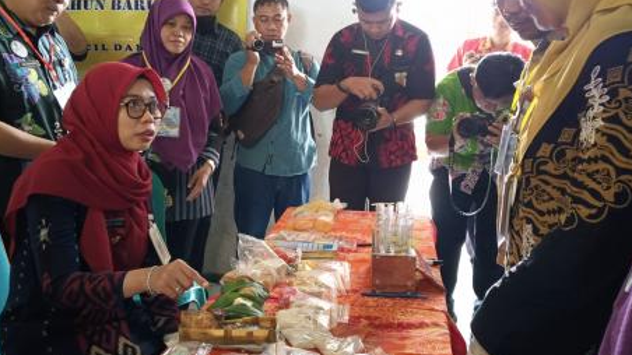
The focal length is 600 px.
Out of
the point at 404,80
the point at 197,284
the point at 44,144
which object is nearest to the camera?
the point at 197,284

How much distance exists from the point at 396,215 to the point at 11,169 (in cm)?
129

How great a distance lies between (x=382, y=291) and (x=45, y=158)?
0.80 meters

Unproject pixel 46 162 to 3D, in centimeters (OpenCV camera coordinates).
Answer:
(-57, -3, 129)

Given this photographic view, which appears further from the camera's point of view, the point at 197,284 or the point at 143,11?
the point at 143,11

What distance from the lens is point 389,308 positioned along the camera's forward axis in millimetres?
1295

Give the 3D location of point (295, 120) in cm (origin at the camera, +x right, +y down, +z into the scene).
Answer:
(-9, -26, 275)

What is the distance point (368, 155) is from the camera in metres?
2.48

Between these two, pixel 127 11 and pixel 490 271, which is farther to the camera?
pixel 127 11

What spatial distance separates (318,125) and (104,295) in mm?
2012

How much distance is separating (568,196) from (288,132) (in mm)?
1936

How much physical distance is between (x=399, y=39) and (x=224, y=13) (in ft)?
3.47

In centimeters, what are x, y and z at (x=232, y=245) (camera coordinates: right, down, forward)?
(-45, 37, 329)

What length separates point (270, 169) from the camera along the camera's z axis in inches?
107

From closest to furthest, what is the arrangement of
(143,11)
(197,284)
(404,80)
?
1. (197,284)
2. (404,80)
3. (143,11)

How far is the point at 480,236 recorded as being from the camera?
2.43 metres

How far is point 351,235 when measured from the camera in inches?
72.4

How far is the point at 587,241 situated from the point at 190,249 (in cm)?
205

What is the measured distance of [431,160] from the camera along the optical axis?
102 inches

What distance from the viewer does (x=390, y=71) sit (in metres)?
2.43

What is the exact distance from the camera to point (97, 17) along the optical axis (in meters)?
3.13

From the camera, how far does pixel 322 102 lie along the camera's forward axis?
8.07 ft

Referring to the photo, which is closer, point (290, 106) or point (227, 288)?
point (227, 288)
